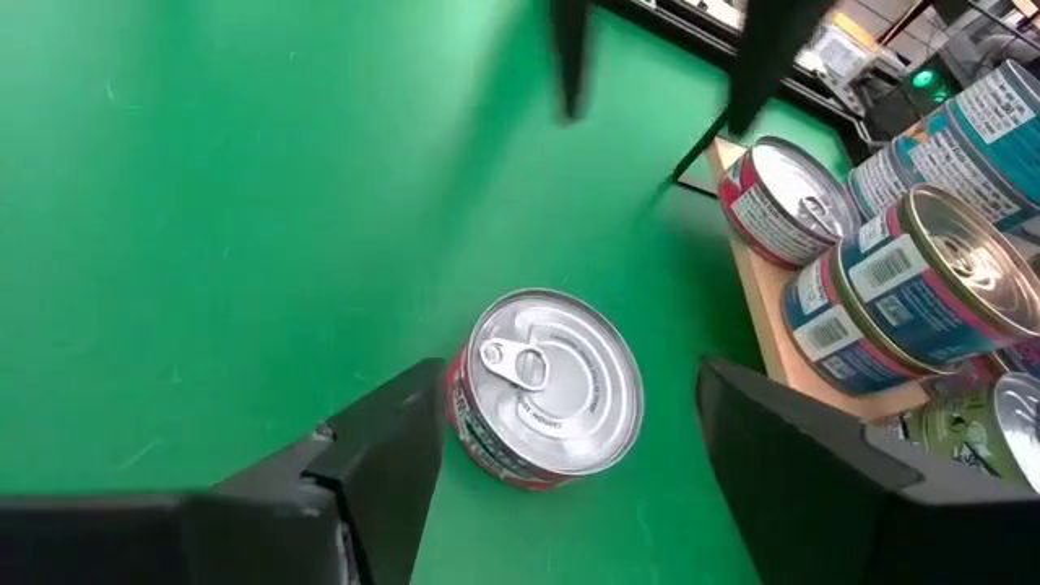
Q1. Verify: width of the canned seafood located at [543, 376] > 6 in?
A1. no

Q2. How much distance separates the camera from the silver lid located at [803, 186]? (in inches) Leave out the unit.
A2. 13.1

Q3. I need the actual distance from the canned seafood located at [543, 376] to the silver lid located at [803, 186], not the on-screen one. (in inches) Leave out the unit.
A3. 8.8

